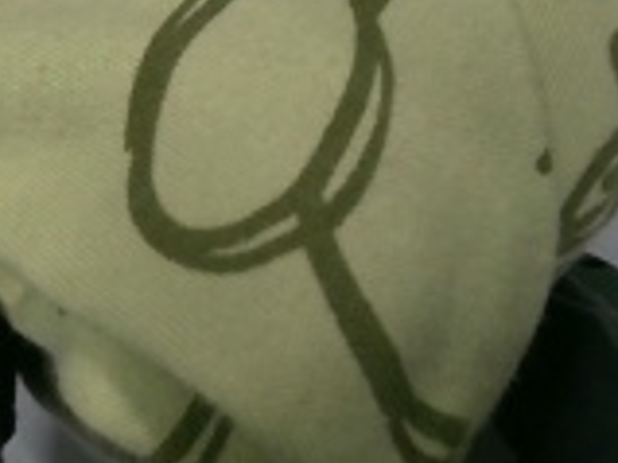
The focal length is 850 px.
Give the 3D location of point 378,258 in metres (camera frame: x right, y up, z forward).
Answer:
(0.005, -0.002, 0.067)

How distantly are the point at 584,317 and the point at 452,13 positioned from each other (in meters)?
0.030

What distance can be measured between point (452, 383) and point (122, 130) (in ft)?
0.110

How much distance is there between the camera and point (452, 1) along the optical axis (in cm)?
7.2

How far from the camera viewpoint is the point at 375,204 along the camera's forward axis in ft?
0.222

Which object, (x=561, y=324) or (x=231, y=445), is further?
(x=561, y=324)

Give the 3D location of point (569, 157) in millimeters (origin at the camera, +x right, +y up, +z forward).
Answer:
(22, 6, 76)

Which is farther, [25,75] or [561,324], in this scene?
[561,324]

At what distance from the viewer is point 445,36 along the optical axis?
0.071 m

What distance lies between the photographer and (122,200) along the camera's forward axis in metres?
0.066

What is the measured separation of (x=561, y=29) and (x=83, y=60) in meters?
0.042

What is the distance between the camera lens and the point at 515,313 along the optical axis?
0.211 feet

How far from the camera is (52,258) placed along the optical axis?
0.195 feet

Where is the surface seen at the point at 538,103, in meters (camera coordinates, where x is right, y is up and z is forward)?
(0.018, 0.011, 0.073)

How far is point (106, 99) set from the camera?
0.195 feet

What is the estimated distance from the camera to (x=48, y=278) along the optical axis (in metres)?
0.058

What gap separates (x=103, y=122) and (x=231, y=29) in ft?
0.047

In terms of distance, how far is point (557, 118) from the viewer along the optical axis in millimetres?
76
